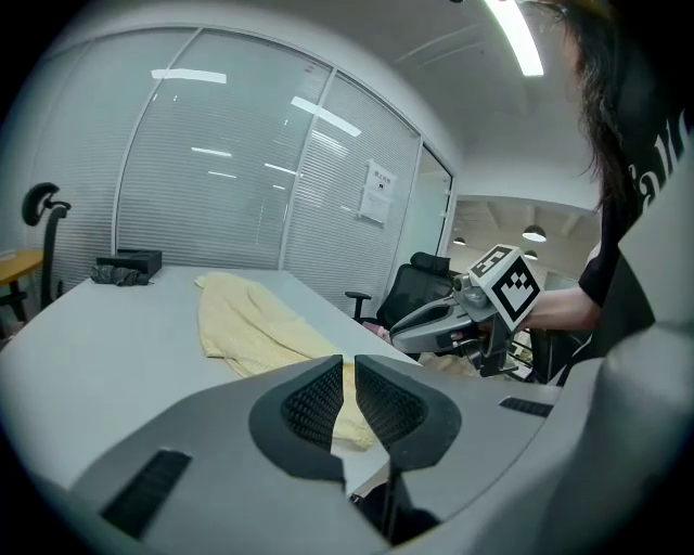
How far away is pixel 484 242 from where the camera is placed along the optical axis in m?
3.957

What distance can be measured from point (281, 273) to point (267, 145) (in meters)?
0.776

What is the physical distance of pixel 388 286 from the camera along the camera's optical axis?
1.644 meters

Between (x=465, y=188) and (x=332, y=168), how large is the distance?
2.035m

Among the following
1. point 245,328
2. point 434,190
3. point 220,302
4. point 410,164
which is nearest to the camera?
point 245,328

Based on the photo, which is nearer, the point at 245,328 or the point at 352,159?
the point at 245,328

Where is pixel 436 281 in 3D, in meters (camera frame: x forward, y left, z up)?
(1.154, -0.679, -0.030)

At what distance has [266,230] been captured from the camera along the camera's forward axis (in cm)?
90.8

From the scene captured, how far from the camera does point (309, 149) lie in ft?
2.889

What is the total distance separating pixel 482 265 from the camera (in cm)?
16.9

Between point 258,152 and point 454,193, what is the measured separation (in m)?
2.388

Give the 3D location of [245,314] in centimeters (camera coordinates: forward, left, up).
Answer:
(40.4, 28.0, -10.4)

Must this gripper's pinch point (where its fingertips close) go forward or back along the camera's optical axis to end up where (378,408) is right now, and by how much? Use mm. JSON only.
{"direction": "back", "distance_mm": 28}

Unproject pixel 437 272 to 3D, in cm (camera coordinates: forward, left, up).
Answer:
(117.9, -70.3, 3.7)

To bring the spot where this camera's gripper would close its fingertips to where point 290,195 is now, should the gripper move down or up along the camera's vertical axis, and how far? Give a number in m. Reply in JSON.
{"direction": "up", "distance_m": 0.559}

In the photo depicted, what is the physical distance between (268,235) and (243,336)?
76.1 centimetres

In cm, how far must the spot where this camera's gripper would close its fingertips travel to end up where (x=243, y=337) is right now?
32.4

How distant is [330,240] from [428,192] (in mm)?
1407

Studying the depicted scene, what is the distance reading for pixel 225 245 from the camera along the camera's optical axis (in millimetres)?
806

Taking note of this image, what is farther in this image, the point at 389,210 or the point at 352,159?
the point at 389,210

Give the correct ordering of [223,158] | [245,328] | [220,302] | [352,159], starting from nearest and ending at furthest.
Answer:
1. [245,328]
2. [220,302]
3. [223,158]
4. [352,159]

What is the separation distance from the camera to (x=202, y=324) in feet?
1.011

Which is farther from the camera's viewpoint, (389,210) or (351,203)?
(389,210)

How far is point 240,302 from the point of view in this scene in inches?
17.99

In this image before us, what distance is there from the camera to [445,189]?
1.866 m

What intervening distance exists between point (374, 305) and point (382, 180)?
3.797 ft

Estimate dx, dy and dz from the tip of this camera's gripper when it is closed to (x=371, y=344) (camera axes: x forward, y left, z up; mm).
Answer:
(328, -60, -135)
